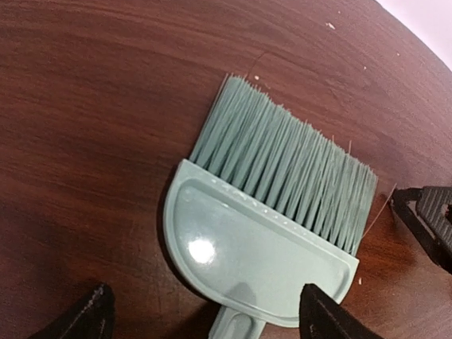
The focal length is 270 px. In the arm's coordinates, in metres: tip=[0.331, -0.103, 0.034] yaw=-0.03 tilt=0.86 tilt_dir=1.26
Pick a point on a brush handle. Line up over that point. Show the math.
Brush handle: at (234, 333)
Spot straight below the gripper: (190, 294)
Error right in the image ~ 0.020 m
Error up in the image ~ -0.019 m
Image right, in the arm's axes = (cos(yaw), sin(yaw)) = (cos(-0.03), sin(-0.03)) = (1.000, -0.030)
Image up, in the arm's axes = (-sin(yaw), cos(yaw)) = (0.030, 1.000)
Move = error right * image right + error up * image up = 0.020 * (1.000, -0.030) + (-0.019) * (0.030, 1.000) = (0.019, -0.020) m
New position = tip + move = (0.331, -0.103) + (0.019, -0.020) = (0.350, -0.123) m
Length of the move = sqrt(0.019**2 + (-0.020)**2) = 0.028 m
Lined up already (within 0.02 m)? 0.028 >= 0.02, so no
